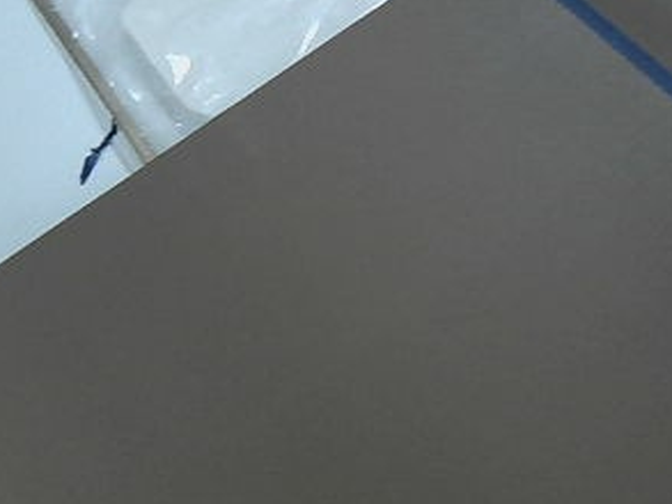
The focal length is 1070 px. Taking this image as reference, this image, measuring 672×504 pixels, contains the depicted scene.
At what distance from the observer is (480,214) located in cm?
53.3

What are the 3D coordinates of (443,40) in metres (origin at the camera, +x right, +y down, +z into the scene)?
(0.060, -0.118, 0.586)

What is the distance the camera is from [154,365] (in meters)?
0.530

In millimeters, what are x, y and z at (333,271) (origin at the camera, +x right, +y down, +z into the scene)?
(-1, 10, 534)

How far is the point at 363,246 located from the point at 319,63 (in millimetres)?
120

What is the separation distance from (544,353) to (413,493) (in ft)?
0.289

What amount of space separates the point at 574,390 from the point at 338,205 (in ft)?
0.509

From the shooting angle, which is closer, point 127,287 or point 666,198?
point 666,198

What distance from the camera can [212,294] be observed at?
1.778 feet

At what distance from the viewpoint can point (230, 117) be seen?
1.932 ft

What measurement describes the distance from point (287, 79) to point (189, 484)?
22.7 cm

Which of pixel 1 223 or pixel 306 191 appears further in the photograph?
pixel 1 223

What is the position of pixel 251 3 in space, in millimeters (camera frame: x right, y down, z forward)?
(-60, -177, 763)

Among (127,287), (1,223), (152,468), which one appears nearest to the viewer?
(152,468)

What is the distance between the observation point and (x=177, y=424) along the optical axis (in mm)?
514

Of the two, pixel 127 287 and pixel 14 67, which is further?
pixel 14 67

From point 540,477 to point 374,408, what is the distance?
0.270 feet

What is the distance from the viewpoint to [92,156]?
0.735 meters

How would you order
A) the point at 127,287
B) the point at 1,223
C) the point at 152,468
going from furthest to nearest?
the point at 1,223
the point at 127,287
the point at 152,468

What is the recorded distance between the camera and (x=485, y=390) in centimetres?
49.1

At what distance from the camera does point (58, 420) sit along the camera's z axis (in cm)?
52.7

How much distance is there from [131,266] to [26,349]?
0.213ft

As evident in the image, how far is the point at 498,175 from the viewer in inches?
21.28
